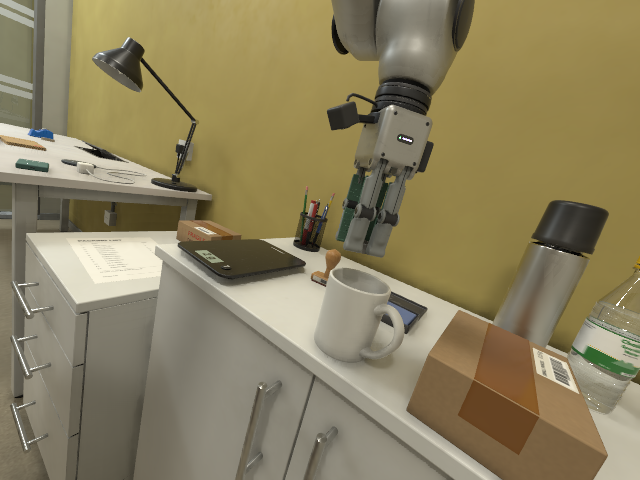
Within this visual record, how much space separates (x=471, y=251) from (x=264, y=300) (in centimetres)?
49.5

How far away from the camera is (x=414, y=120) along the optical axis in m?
0.28

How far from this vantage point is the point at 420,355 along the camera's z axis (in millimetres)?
386

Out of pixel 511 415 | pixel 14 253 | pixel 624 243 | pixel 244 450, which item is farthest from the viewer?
pixel 14 253

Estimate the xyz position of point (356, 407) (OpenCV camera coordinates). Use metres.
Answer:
(0.042, 0.191, 0.306)

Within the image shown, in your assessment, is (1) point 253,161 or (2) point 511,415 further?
(1) point 253,161

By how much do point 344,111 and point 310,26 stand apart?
2.643ft

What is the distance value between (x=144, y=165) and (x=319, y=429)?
65.84 inches

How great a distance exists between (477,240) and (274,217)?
0.64m

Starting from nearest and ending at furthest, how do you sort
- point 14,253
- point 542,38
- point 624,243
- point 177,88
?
point 624,243
point 542,38
point 14,253
point 177,88

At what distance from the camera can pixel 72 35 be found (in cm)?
207.8

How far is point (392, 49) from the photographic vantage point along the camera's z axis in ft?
0.92

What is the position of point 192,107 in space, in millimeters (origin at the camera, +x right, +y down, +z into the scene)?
(-586, -609, 1232)

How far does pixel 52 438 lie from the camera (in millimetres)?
645

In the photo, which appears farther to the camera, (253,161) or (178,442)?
(253,161)

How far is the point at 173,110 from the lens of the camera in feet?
4.34

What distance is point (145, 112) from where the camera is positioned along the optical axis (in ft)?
4.86

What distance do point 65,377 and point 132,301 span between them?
201mm

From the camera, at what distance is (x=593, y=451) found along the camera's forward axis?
7.68 inches

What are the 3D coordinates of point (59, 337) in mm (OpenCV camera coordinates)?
(-558, 209, 574)

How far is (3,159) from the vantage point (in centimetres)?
80.0

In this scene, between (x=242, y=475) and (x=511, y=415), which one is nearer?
(x=511, y=415)

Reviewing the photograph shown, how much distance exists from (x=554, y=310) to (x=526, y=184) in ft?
0.96
